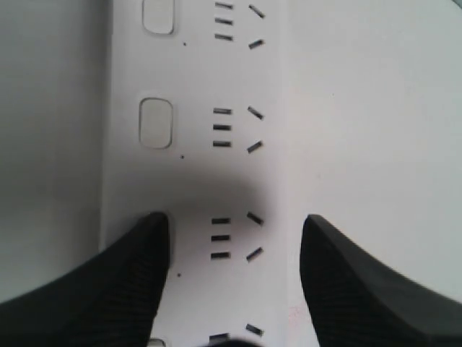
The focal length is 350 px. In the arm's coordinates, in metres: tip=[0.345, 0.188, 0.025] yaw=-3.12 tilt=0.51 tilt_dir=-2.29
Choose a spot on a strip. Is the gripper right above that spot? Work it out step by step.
Strip: at (258, 251)
Spot straight below the gripper: (224, 252)
Gap right in the picture ≈ 0.013 m
Gap up in the picture ≈ 0.000 m
Picture right, in the arm's axes = (cos(yaw), sin(yaw)) = (cos(-3.12), sin(-3.12)) = (-1.000, -0.022)
Picture up, in the arm's axes = (-sin(yaw), cos(yaw)) = (0.022, -1.000)
Move = gap right × picture right + gap up × picture up = 0.013 × (-1.000, -0.022) + 0.000 × (0.022, -1.000) = (-0.013, 0.000) m
New position = tip + move = (0.345, 0.188) + (-0.013, 0.000) = (0.332, 0.188) m
Distance to move = √((-0.013)² + 0.000²) = 0.013 m
Lined up (within 0.02 m)? 0.013 < 0.02, so yes
